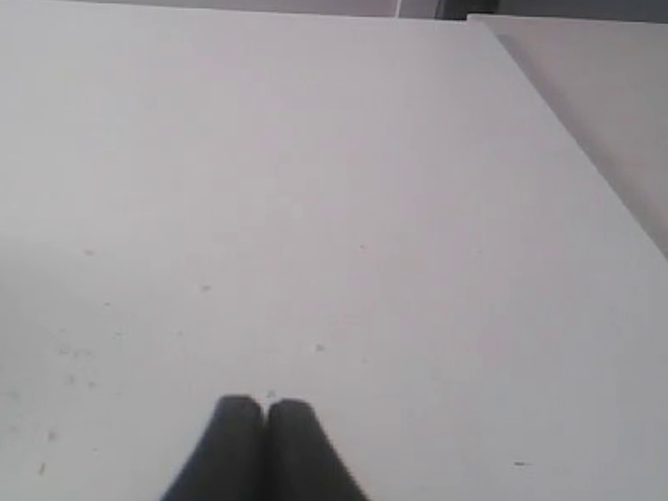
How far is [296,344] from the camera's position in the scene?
1.280ft

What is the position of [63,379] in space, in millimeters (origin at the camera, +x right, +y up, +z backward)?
(-117, -56, -354)

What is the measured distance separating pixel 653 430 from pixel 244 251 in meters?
0.21

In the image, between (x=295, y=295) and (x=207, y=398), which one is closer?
(x=207, y=398)

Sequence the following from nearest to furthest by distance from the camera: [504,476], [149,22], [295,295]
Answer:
[504,476], [295,295], [149,22]

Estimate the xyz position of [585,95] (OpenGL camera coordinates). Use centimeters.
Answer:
(19.3, 11.9, -66.2)

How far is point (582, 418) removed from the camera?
1.221 ft

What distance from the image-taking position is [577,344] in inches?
16.31

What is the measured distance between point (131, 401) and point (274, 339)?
7.6 centimetres

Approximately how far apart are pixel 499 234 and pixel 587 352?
0.324ft

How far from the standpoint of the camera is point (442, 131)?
0.58 meters

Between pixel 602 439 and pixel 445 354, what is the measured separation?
0.07 meters

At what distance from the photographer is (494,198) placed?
1.690ft

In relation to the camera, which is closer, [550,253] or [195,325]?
[195,325]

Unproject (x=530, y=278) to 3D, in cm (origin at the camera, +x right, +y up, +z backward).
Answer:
(10.3, -1.5, -45.4)

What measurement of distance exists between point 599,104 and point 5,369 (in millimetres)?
482

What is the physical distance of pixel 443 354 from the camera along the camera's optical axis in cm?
39.7

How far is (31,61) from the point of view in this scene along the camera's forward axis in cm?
60.6

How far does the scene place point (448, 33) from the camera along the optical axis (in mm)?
730

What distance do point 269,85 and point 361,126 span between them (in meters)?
0.08

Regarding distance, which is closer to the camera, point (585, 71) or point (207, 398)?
point (207, 398)

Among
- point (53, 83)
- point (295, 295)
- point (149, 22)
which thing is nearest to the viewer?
point (295, 295)

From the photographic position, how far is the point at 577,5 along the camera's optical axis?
3.125ft
